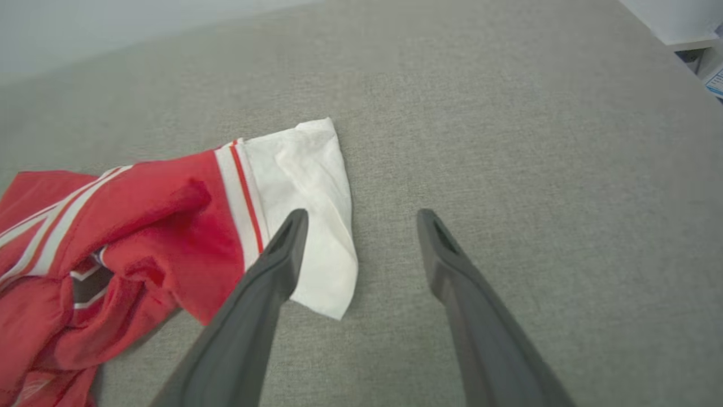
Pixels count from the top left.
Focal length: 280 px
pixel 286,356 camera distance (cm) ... 16
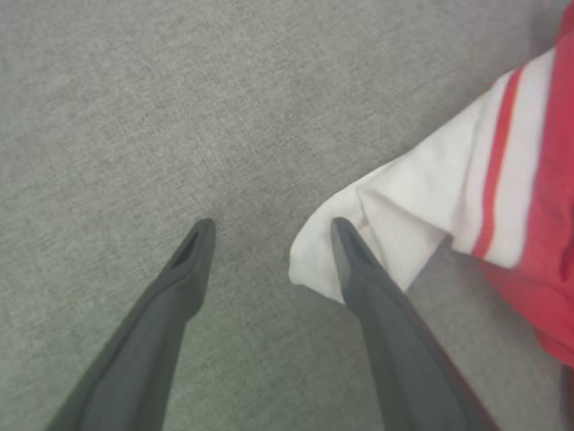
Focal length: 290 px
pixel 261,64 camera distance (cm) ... 13
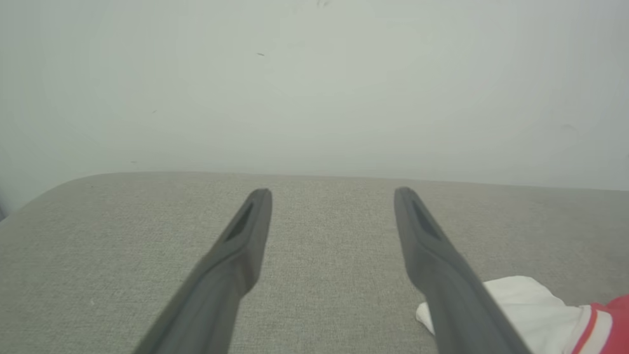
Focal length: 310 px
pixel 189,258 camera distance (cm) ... 31
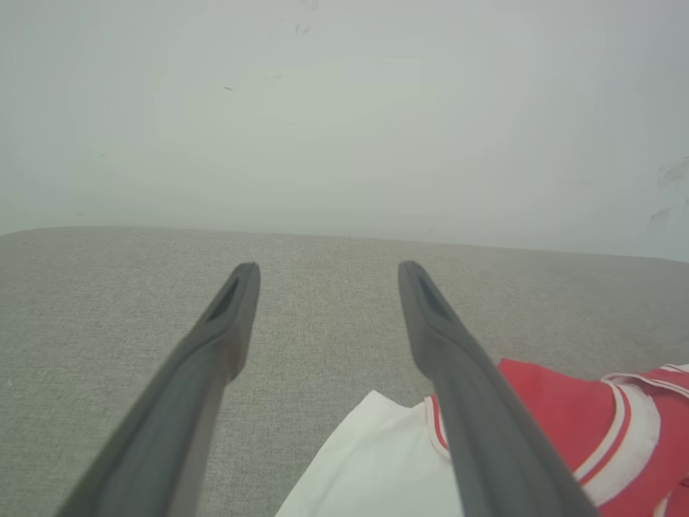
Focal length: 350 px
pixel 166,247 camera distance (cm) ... 42
